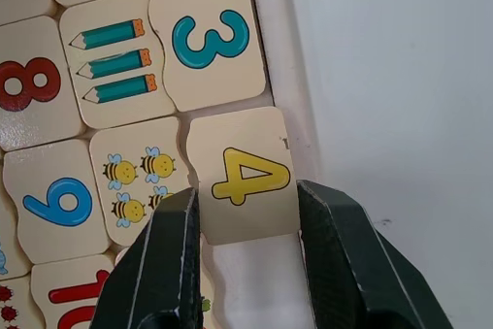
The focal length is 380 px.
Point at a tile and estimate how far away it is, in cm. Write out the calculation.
Pixel: (115, 50)
Edges: (101, 0), (131, 122)
Apparent size = √((131 - 101)² + (122 - 0)²) = 126 px
True size ≈ 3.6 cm
Distance = focal length · true size / apparent size = 380 · 3.6 / 126 = 10.9 cm
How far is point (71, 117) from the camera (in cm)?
11.4
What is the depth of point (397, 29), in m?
0.10
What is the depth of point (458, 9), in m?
0.10
